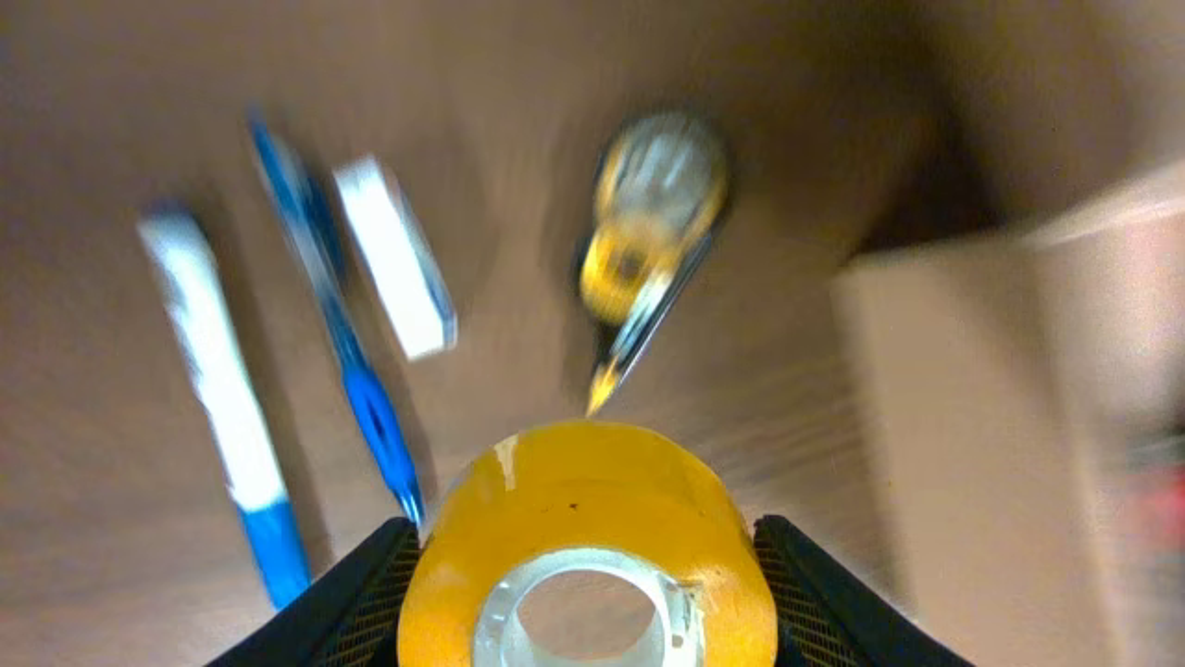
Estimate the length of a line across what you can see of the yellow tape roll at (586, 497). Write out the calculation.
True span ≈ 4.3 cm
Edges: (428, 543), (750, 543)
Span in the image = 750 − 428 = 322 px
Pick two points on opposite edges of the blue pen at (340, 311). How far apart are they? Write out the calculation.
True span ≈ 13.8 cm
Edges: (276, 142), (420, 519)
Span in the image = √((420 − 276)² + (519 − 142)²) = 404 px
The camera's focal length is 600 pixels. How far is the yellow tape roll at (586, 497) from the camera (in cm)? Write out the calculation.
Depth = focal length × true span ÷ span in the image = 600 × 4.3 ÷ 322 = 8.0 cm
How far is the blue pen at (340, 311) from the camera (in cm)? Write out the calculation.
Depth = focal length × true span ÷ span in the image = 600 × 13.8 ÷ 404 = 20.5 cm
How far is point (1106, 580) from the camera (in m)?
0.217
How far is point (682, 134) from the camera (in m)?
0.207
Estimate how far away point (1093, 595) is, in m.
0.217
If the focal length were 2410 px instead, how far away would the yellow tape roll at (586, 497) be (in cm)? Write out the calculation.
Depth = focal length × true span ÷ span in the image = 2410 × 4.3 ÷ 322 = 32.2 cm
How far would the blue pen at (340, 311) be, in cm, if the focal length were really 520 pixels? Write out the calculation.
Depth = focal length × true span ÷ span in the image = 520 × 13.8 ÷ 404 = 17.8 cm
